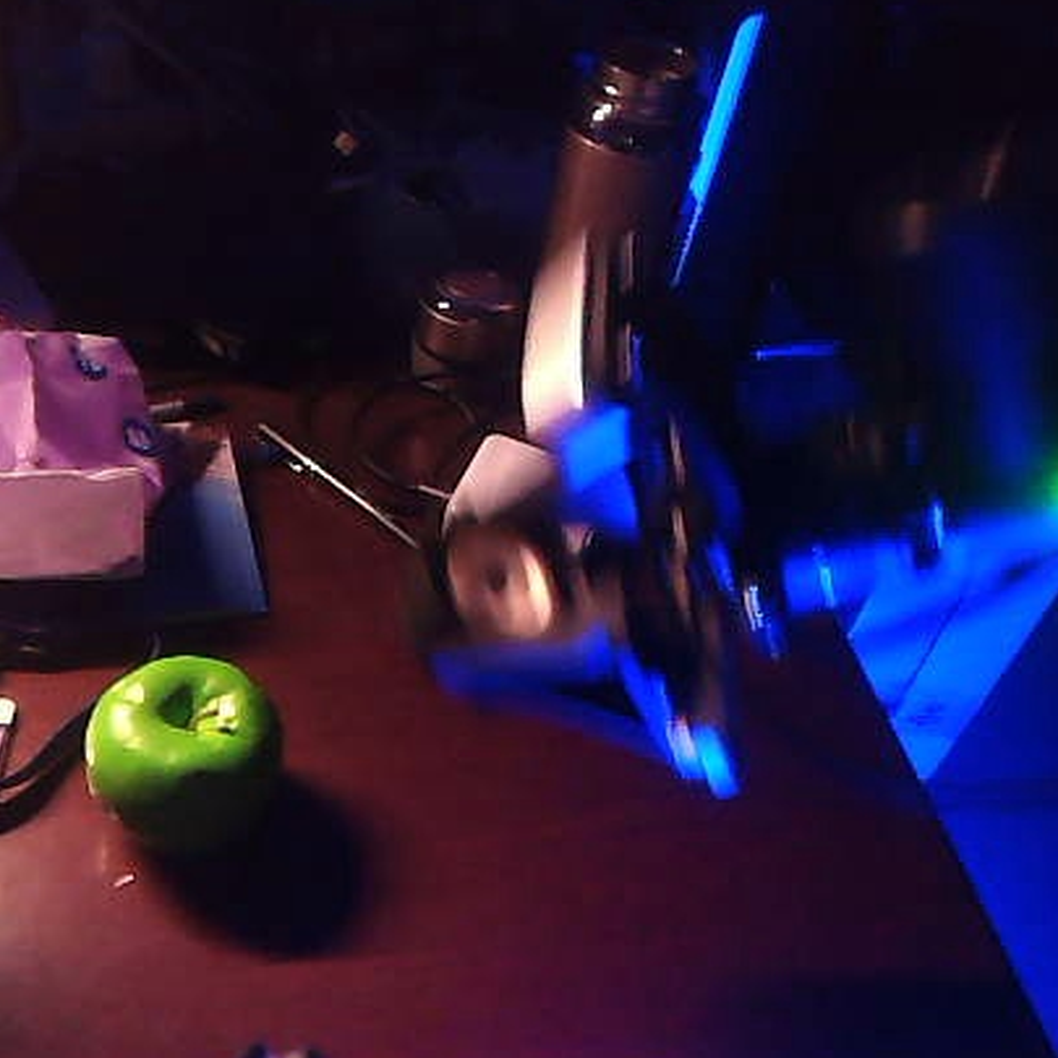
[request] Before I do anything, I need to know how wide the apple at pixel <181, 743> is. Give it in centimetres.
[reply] ~7.6 centimetres.
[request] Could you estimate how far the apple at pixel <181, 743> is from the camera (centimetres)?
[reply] ~47.0 centimetres.
